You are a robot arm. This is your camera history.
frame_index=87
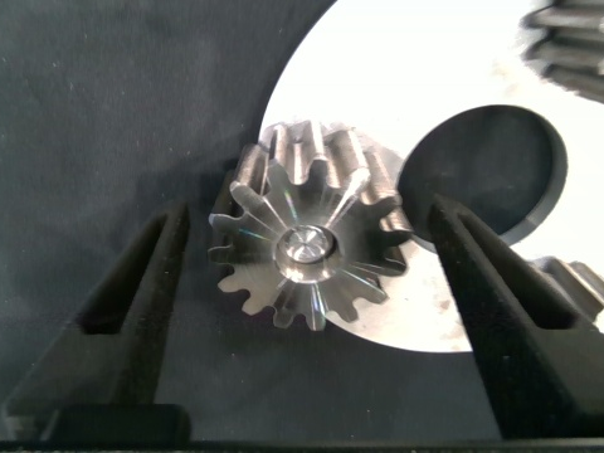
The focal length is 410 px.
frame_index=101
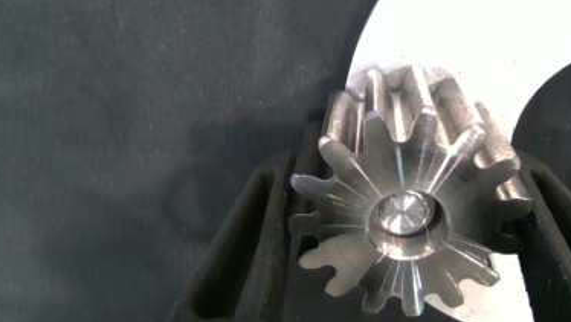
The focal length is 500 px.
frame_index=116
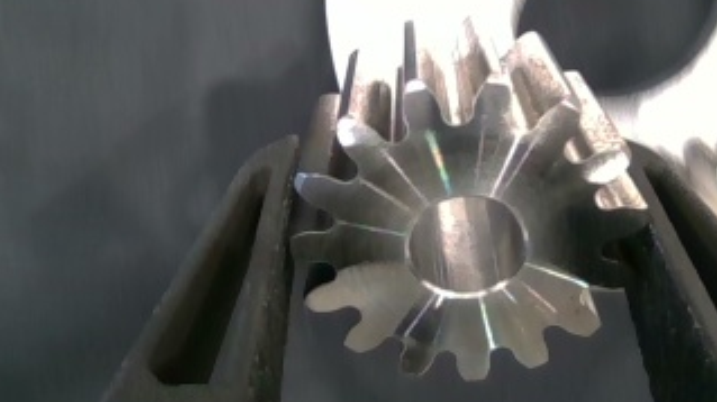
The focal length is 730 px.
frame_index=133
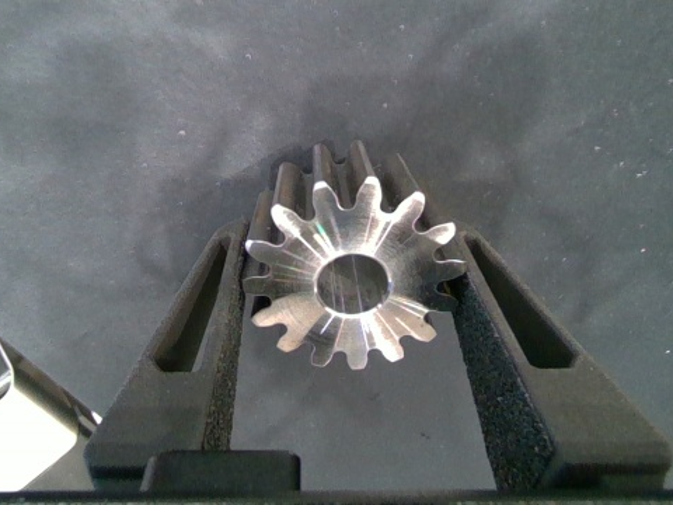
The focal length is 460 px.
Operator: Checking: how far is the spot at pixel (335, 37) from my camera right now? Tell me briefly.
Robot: That's 0.119 meters.
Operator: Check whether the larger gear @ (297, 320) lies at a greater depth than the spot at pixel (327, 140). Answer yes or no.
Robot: no
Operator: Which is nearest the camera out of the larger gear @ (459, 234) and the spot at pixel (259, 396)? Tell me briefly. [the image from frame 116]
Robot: Closer: the spot at pixel (259, 396)
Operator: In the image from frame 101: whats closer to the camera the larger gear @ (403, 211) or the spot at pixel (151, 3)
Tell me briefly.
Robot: The larger gear @ (403, 211) is nearer the lens.
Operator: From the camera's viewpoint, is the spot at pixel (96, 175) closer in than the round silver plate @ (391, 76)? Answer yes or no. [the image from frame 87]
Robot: no
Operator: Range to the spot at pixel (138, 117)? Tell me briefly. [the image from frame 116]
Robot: I'd say 0.196 meters.
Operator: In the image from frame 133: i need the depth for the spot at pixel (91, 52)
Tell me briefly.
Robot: It's 0.119 meters away.
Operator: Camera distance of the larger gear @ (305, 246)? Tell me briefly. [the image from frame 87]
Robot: About 0.108 meters.
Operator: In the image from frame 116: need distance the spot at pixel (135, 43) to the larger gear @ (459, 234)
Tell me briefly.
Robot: Looks like 0.119 meters.
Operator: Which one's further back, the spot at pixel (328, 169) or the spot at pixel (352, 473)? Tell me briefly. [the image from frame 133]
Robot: The spot at pixel (352, 473) is deeper.
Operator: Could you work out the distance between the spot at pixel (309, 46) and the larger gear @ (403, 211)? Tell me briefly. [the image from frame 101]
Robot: Around 0.050 meters.
